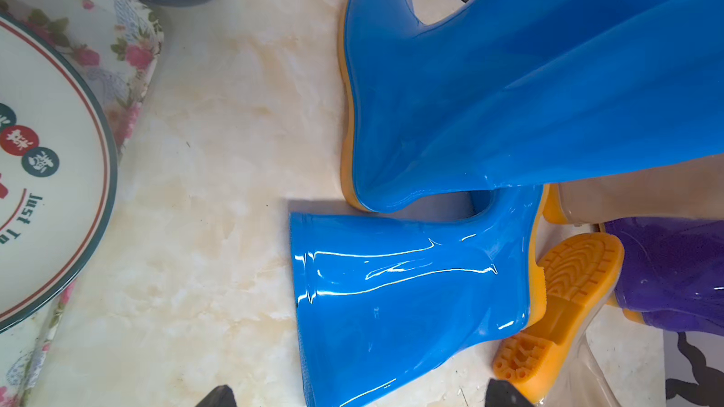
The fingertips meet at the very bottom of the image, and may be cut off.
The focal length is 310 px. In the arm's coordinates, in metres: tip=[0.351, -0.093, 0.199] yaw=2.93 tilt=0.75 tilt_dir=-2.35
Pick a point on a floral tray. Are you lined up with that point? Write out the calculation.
Floral tray: at (100, 27)
Going straight down, the gripper lands at: (258, 324)
Error right in the image ≈ -0.122 m
Error up in the image ≈ 0.206 m
Image right, in the arm's axes = (cos(yaw), sin(yaw)) = (cos(2.93), sin(2.93)) = (-0.978, 0.210)
Image up, in the arm's axes = (-sin(yaw), cos(yaw)) = (-0.210, -0.978)
Move = error right × image right + error up × image up = -0.122 × (-0.978, 0.210) + 0.206 × (-0.210, -0.978) = (0.076, -0.227) m
New position = tip + move = (0.351, -0.093) + (0.076, -0.227) = (0.427, -0.320) m
Length of the move = √(0.076² + (-0.227)²) = 0.239 m
Lined up (within 0.02 m)? 0.239 ≥ 0.02, so no
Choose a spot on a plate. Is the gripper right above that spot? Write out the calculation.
Plate: at (18, 155)
Going straight down, the gripper lands at: (258, 324)
Error right in the image ≈ -0.153 m
Error up in the image ≈ 0.108 m
Image right, in the arm's axes = (cos(yaw), sin(yaw)) = (cos(2.93), sin(2.93)) = (-0.978, 0.210)
Image up, in the arm's axes = (-sin(yaw), cos(yaw)) = (-0.210, -0.978)
Move = error right × image right + error up × image up = -0.153 × (-0.978, 0.210) + 0.108 × (-0.210, -0.978) = (0.127, -0.138) m
New position = tip + move = (0.351, -0.093) + (0.127, -0.138) = (0.478, -0.231) m
Length of the move = √(0.127² + (-0.138)²) = 0.188 m
Lined up (within 0.02 m)? 0.188 ≥ 0.02, so no
